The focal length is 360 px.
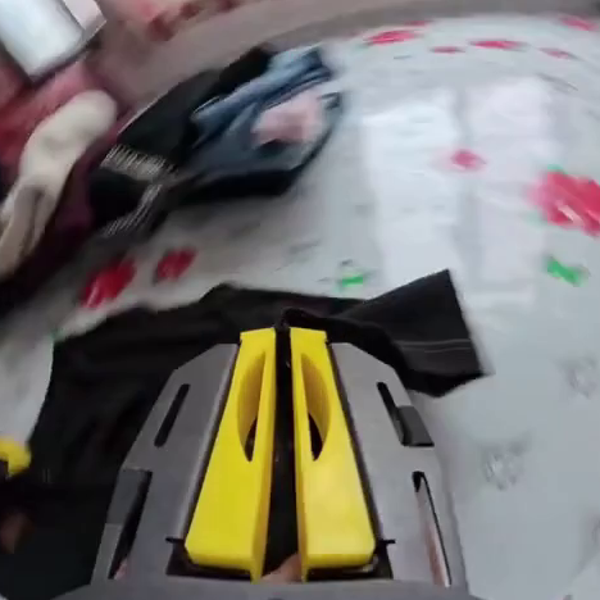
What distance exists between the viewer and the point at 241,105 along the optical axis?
1.550ft

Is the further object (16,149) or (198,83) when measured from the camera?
(16,149)

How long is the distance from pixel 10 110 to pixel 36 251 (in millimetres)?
1155

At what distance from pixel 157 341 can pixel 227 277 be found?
134 millimetres

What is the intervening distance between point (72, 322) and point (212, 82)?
47.0cm

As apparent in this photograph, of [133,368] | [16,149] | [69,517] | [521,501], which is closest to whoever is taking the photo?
[521,501]

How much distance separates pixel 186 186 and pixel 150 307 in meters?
0.252

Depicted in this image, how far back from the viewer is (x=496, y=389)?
295 millimetres

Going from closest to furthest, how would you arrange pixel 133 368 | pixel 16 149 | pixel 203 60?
1. pixel 133 368
2. pixel 16 149
3. pixel 203 60

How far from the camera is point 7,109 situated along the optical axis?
112.0 centimetres

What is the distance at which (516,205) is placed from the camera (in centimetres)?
43.1

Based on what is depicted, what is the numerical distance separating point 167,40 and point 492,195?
1.680m

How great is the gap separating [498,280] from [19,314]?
90.8 centimetres

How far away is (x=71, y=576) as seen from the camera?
25.9cm

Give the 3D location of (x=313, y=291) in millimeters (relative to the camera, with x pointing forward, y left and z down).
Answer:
(435, -16, -10)

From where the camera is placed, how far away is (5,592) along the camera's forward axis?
0.242 metres

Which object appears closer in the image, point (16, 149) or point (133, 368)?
point (133, 368)

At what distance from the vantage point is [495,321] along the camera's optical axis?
338 millimetres

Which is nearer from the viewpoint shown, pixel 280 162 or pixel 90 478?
pixel 90 478

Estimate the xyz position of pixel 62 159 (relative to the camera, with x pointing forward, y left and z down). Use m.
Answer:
(0.547, 0.425, -0.270)

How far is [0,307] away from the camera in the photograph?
0.663 m

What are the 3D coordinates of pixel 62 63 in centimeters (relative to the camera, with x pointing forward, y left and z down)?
(136.9, 115.4, -124.8)

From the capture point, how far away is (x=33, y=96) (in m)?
1.222
